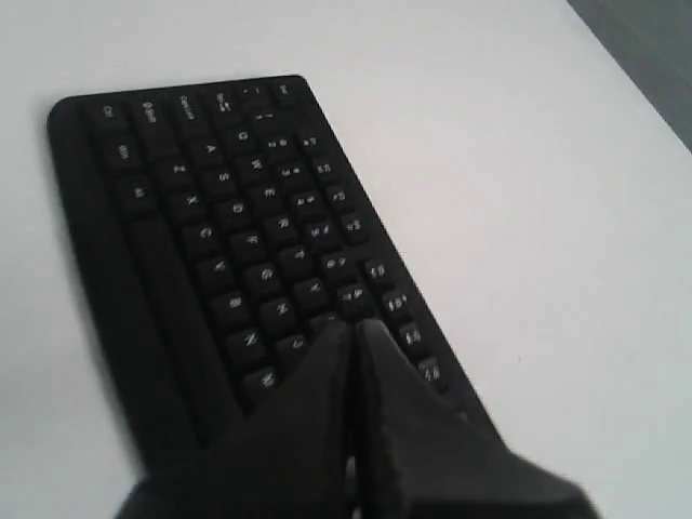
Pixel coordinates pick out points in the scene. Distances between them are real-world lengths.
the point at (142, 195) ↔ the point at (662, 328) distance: 33.1 centimetres
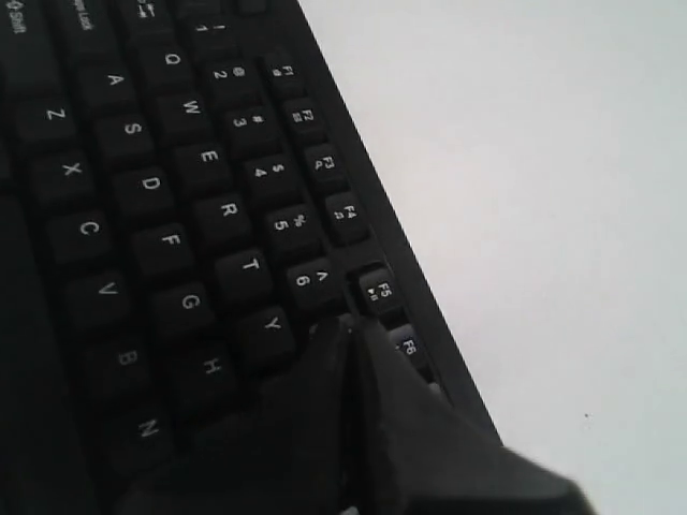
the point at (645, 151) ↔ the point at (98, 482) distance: 28.0 centimetres
